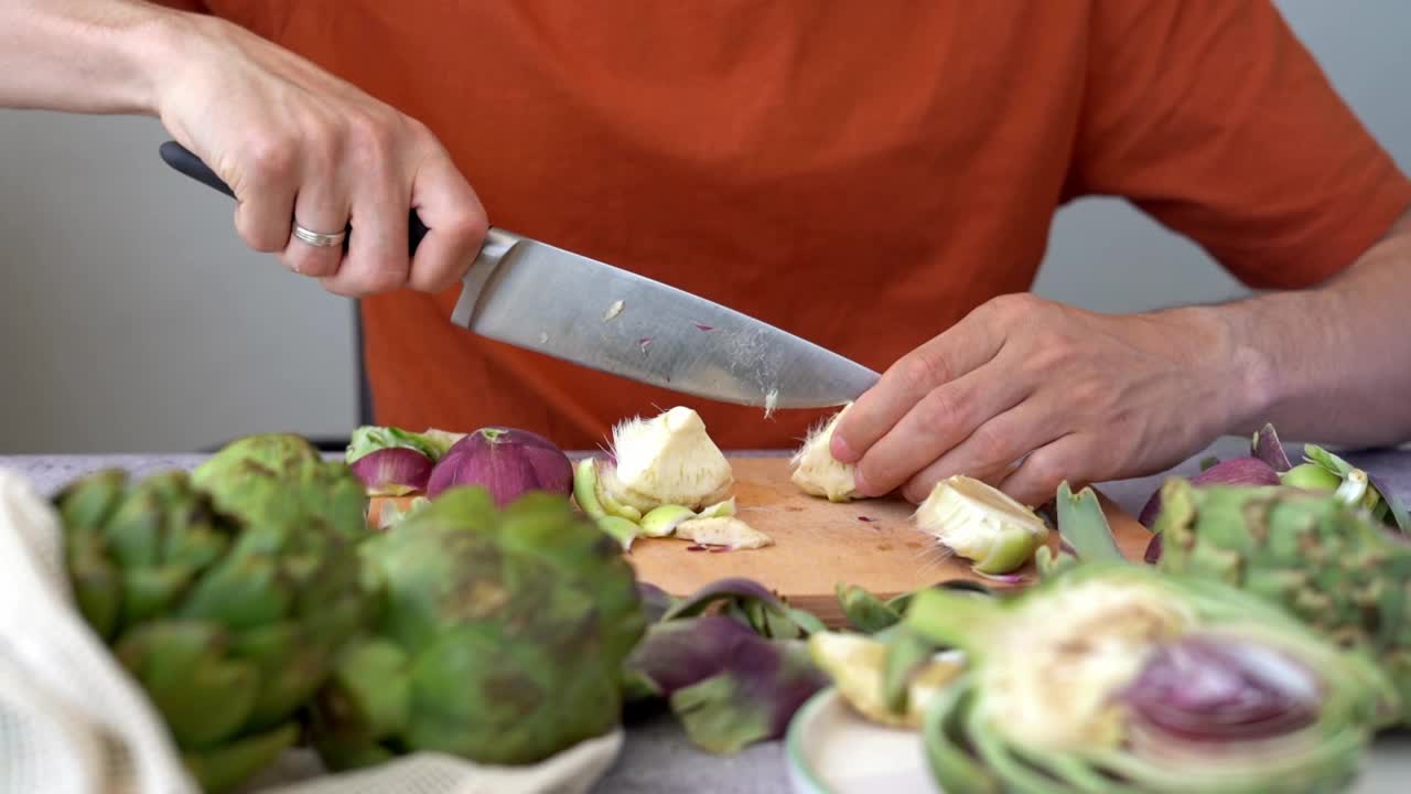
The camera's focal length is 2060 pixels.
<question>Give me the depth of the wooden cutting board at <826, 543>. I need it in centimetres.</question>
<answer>80.8 cm</answer>
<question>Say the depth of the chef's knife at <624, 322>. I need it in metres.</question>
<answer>0.882 m</answer>
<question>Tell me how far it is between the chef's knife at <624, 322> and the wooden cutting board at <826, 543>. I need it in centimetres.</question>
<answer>14.2 cm</answer>
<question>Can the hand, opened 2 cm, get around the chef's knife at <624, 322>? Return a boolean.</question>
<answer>False</answer>
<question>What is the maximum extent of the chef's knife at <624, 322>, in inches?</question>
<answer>12.5 in</answer>
